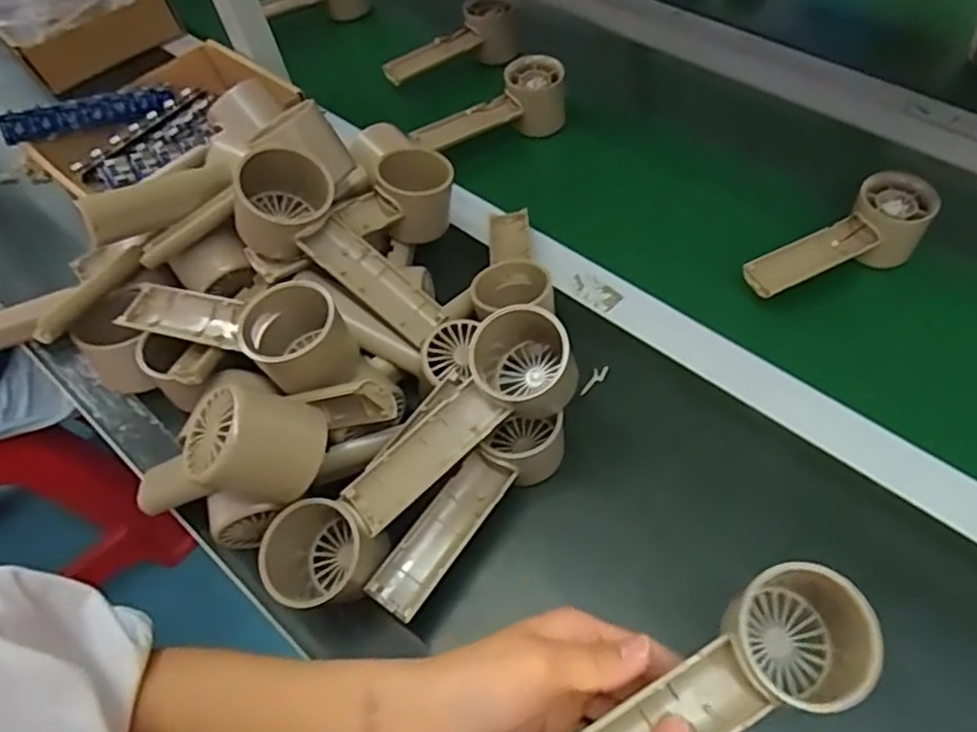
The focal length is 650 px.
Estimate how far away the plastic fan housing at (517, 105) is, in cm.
62.6
